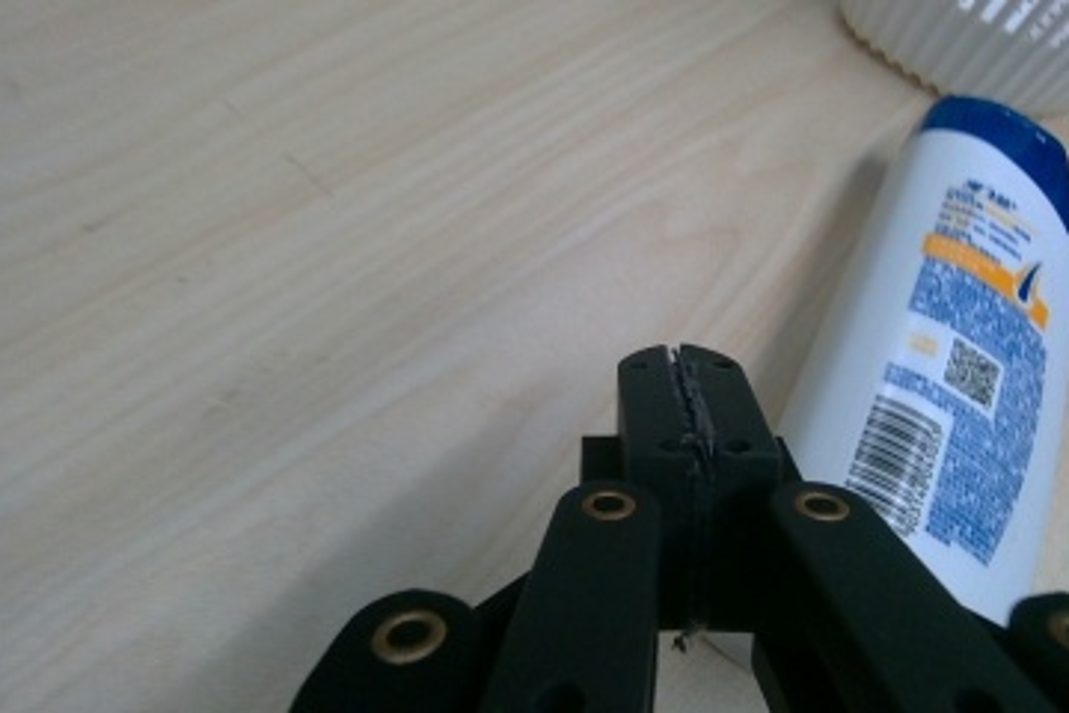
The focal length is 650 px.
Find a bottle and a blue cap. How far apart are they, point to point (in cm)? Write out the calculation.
Bottle: pixel (922, 423), depth ≈ 12.7 cm
Blue cap: pixel (969, 114), depth ≈ 17.6 cm
Gap across the image ≈ 8.8 cm
Depth gap = 17.6 - 12.7 = 4.9 cm
Total distance = √(gap across the image² + depth gap²) = √(8.8² + 4.9²) = 10.1 cm
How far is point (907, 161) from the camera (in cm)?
17.4
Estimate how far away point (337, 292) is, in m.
0.158
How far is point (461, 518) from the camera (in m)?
0.140
